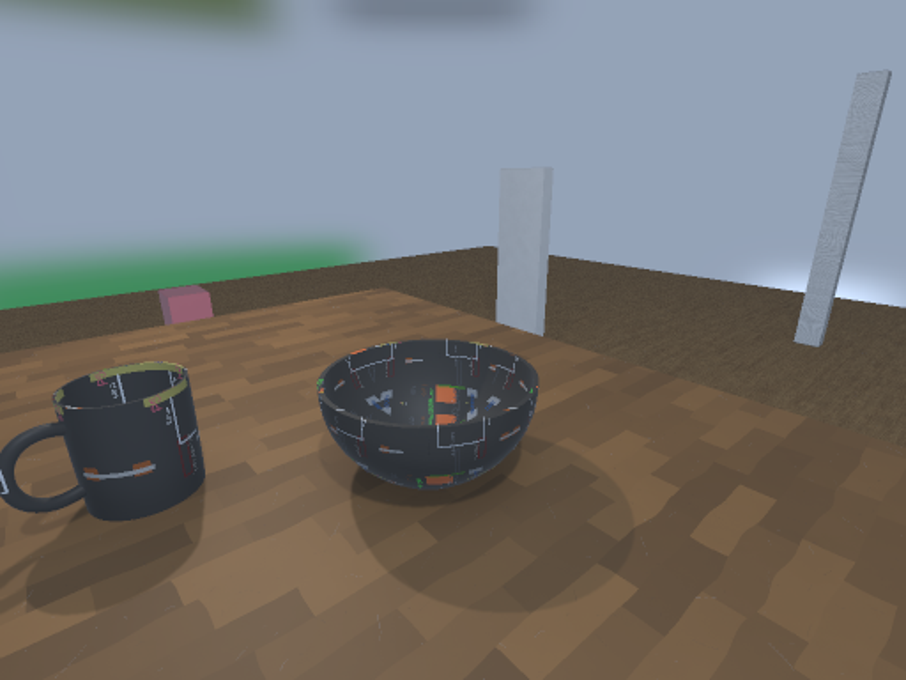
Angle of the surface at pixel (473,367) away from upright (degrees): 13
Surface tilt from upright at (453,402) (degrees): 40
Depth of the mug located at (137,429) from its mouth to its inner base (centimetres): 8.3
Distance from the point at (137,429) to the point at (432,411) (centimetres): 24.5
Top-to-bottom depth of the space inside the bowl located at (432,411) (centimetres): 7.8
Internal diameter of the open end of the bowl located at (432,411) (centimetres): 17.2
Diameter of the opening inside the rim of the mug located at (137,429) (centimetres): 8.1
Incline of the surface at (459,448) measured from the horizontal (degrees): 80
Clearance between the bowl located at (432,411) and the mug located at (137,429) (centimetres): 9.7
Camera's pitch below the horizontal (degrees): 19
